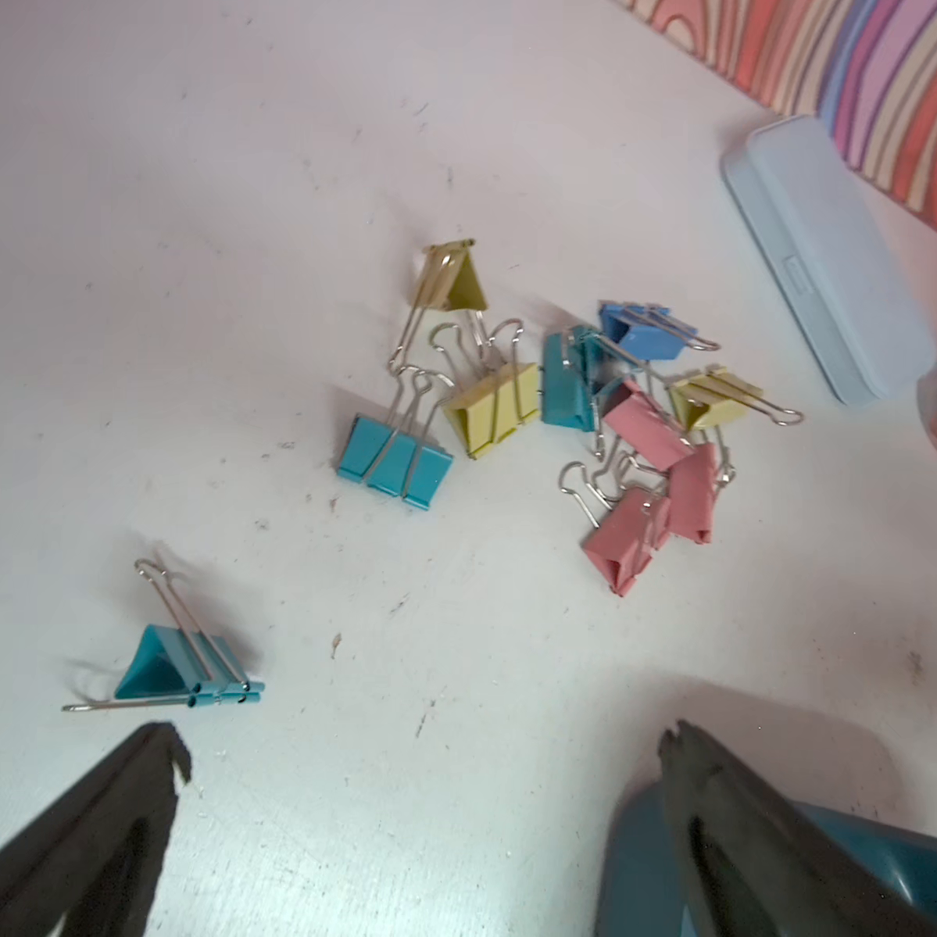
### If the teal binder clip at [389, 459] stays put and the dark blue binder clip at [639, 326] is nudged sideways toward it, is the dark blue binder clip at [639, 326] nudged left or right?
Left.

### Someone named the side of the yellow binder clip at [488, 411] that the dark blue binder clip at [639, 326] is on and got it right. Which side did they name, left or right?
Right.

